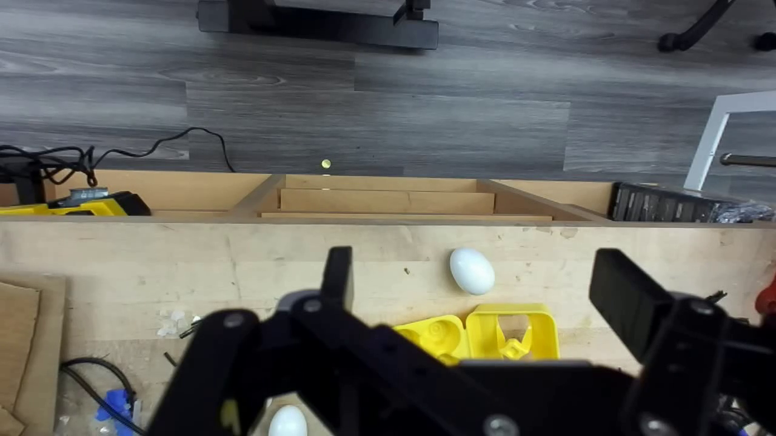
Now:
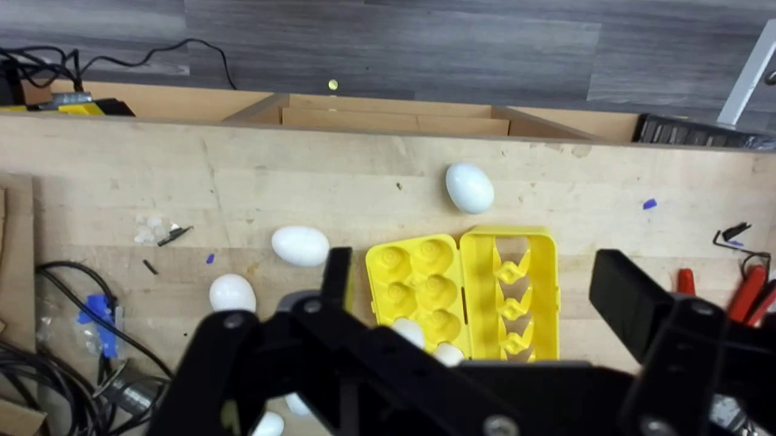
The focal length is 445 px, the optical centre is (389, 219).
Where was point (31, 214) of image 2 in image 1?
[61, 313]
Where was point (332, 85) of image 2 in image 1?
[325, 164]
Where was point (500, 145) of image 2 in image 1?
[496, 230]
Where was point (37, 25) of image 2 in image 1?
[43, 118]
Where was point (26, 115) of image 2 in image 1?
[62, 220]
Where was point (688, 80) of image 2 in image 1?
[653, 150]
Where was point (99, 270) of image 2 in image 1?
[120, 365]
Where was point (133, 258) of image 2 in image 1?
[155, 351]
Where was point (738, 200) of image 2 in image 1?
[712, 270]
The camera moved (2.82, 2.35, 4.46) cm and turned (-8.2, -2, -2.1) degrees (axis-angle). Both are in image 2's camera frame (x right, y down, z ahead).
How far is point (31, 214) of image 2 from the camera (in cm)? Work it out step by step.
Match in image 1: (61, 313)
Lens distortion: small
With the camera's turn undone = (61, 313) rotated by (8.2, 2, 2.1) degrees = (88, 235)
Shift in x = 88 - 31 = 57 px
Pixels from centre = 88 - 389 = -301 px
Depth = (focal length · move right - pixels from centre · move ahead) / shift = (445 · 2.82 - (-301) · 4.46) / 57 = (1254.9 - (-1342.46)) / 57 = 2597.36 / 57 = 45.6 cm
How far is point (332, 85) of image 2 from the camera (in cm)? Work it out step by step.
Match in image 1: (325, 164)
Lens distortion: small
With the camera's turn undone = (325, 164) rotated by (8.2, 2, 2.1) degrees = (342, 96)
Shift in y = 96 - 85 = 11 px
Pixels from centre = 96 - 219 = -123 px
Depth = (focal length · move down - pixels from centre · move ahead) / shift = (445 · 2.35 - (-123) · 4.46) / 11 = (1045.75 - (-548.58)) / 11 = 1594.33 / 11 = 144.9 cm
